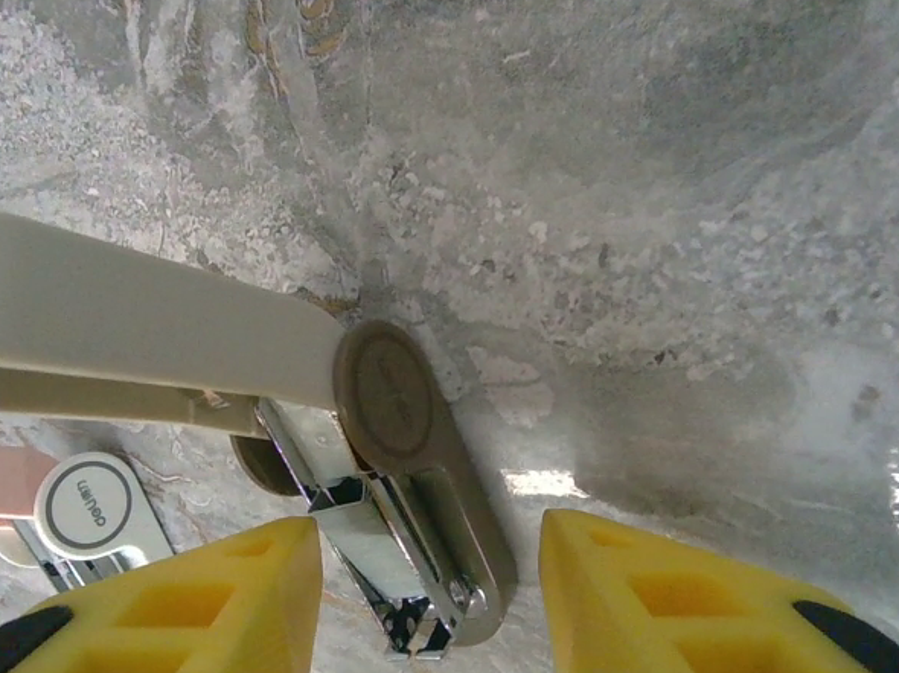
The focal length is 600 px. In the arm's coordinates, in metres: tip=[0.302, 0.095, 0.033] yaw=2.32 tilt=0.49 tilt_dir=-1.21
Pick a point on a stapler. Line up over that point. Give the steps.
Stapler: pixel (61, 323)
Going straight down, the gripper lands at: (460, 502)
Error right in the picture ≈ -0.020 m
Error up in the picture ≈ 0.043 m
Picture right, in the arm's axes = (cos(yaw), sin(yaw)) = (cos(2.32), sin(2.32)) = (-0.681, 0.732)
Picture up, in the arm's axes = (-sin(yaw), cos(yaw)) = (-0.732, -0.681)
Move = error right × picture right + error up × picture up = -0.020 × (-0.681, 0.732) + 0.043 × (-0.732, -0.681) = (-0.018, -0.044) m
Target = tip + move = (0.302, 0.095) + (-0.018, -0.044) = (0.284, 0.051) m
Length of the move = √((-0.018)² + (-0.044)²) = 0.048 m
Lined up before moving (within 0.02 m)? 0.048 ≥ 0.02, so no
